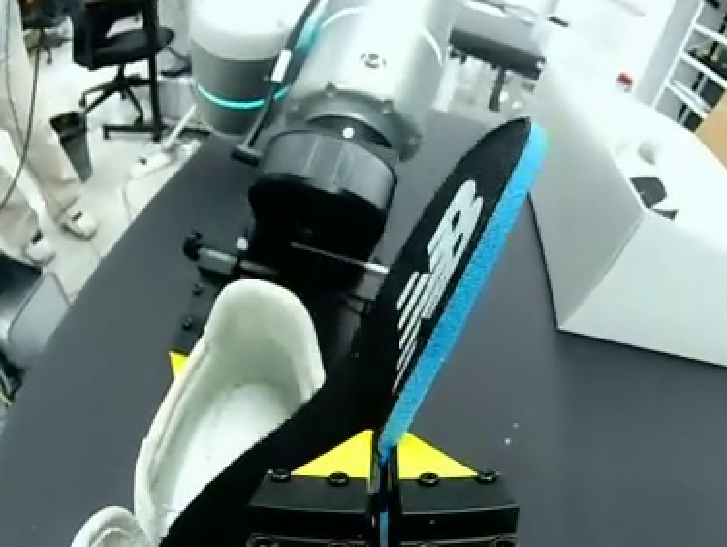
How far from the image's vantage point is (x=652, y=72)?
11.021 ft

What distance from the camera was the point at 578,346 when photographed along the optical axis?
12.95 inches

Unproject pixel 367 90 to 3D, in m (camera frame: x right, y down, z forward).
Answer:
(0.001, -0.110, 0.229)

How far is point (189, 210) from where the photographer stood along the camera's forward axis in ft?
1.184

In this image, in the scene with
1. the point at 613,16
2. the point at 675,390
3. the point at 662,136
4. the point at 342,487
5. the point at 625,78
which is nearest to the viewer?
the point at 342,487

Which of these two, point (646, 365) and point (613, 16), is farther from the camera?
point (613, 16)

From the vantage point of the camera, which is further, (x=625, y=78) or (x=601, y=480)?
(x=625, y=78)

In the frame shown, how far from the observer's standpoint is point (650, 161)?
18.64 inches

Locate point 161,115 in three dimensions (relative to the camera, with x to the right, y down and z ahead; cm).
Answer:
(-98.5, -76.8, 172.2)

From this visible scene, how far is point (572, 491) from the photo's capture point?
23.4 cm

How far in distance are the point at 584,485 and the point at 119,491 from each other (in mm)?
312

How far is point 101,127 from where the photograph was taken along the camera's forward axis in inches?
66.35

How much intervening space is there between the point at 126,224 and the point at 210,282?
1.409 m

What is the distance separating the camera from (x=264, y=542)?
2.72 inches

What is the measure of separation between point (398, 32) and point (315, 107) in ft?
0.256

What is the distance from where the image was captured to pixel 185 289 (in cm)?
29.9

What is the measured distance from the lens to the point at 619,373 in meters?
0.314

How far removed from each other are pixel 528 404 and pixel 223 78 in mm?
348

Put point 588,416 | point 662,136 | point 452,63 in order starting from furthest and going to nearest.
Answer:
point 452,63
point 662,136
point 588,416

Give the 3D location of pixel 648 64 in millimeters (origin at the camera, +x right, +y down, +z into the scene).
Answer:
(3124, -2367, 3321)

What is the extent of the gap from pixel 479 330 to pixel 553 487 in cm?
13.9

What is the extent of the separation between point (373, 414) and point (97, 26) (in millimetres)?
2461

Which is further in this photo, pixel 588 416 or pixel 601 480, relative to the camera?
pixel 588 416
